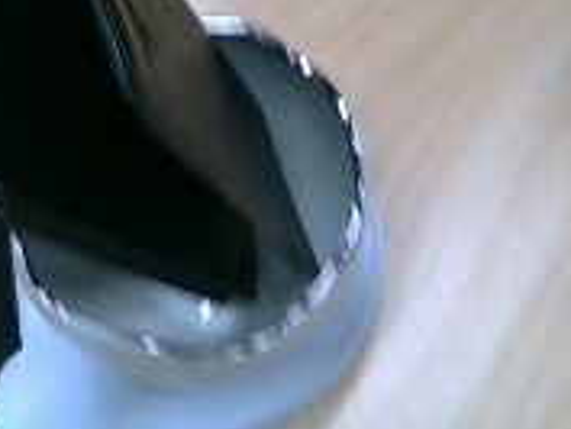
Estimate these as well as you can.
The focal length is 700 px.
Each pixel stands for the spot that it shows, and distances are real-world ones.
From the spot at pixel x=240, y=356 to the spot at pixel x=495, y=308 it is 126 mm.
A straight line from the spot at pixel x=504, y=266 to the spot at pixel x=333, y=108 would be 113 mm long.
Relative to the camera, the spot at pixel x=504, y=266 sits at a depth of 314 mm.
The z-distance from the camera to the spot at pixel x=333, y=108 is 262 mm.
